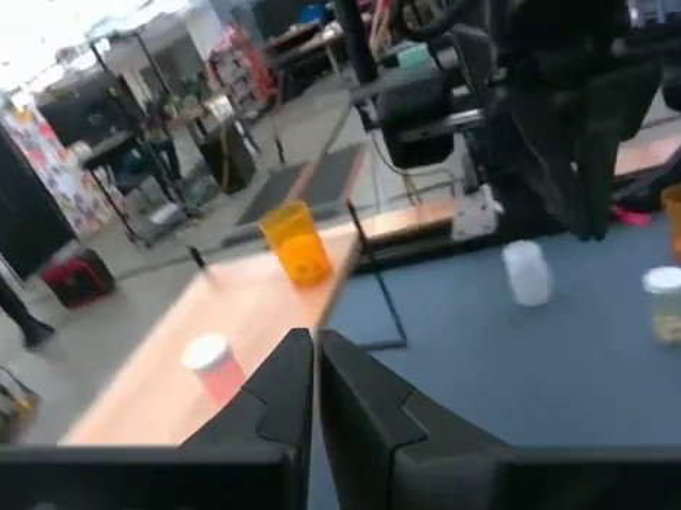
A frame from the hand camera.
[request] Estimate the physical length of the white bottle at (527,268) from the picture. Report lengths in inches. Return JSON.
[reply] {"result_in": 2.7}
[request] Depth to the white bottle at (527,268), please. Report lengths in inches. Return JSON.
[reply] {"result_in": 18.0}
